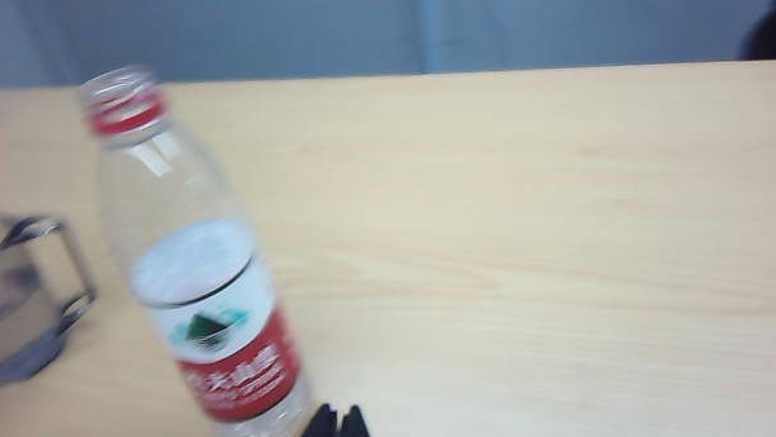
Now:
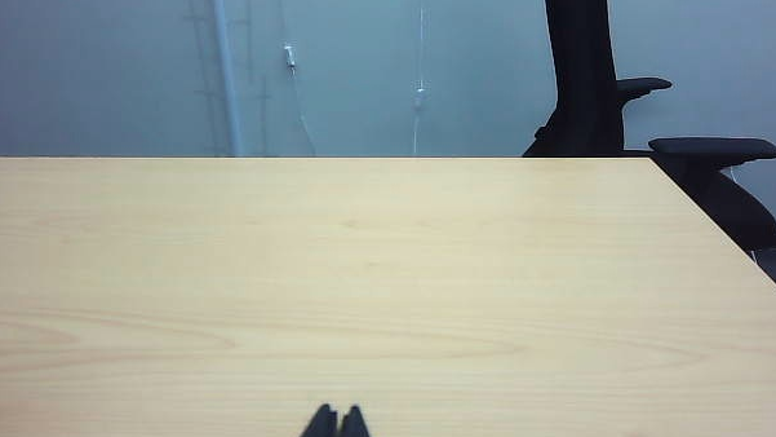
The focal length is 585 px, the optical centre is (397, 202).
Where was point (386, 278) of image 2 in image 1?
[639, 219]
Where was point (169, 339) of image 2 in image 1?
[438, 275]
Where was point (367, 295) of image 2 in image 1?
[621, 238]
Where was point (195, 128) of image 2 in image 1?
[389, 18]
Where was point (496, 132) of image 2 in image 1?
out of view
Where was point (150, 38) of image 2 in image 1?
out of view
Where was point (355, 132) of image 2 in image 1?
[553, 10]
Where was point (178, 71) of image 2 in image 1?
out of view
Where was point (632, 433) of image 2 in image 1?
out of view
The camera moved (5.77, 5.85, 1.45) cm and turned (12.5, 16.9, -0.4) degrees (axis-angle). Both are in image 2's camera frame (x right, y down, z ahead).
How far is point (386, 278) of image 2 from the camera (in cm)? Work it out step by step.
Match in image 1: (639, 219)
Lens distortion: small
Corrected for the turn = (639, 219) rotated by (-12.5, -16.9, 0.4) degrees = (457, 346)
Shift in x = 457 - 386 = 71 px
Pixels from centre = 457 - 397 = 60 px
Depth = (focal length × move right - pixels from centre × move ahead) / shift = (585 × 5.77 - 60 × 1.45) / 71 = (3375.45 - 87) / 71 = 3288.45 / 71 = 46.3 cm
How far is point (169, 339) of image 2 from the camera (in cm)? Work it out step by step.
Match in image 1: (438, 275)
Lens distortion: small
Corrected for the turn = (438, 275) rotated by (-12.5, -16.9, 0.4) degrees = (259, 415)
Shift in x = 259 - 169 = 90 px
Pixels from centre = 259 - 397 = -138 px
Depth = (focal length × move right - pixels from centre × move ahead) / shift = (585 × 5.77 - (-138) × 1.45) / 90 = (3375.45 - (-200.1)) / 90 = 3575.55 / 90 = 39.7 cm
